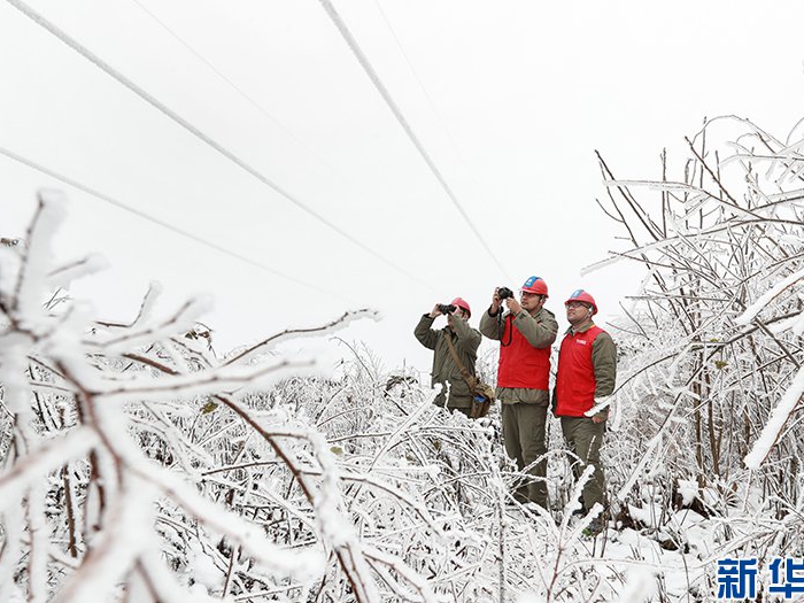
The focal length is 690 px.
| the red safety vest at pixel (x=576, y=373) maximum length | 0.60 metres. |
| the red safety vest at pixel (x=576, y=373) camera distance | 4.93 metres. |
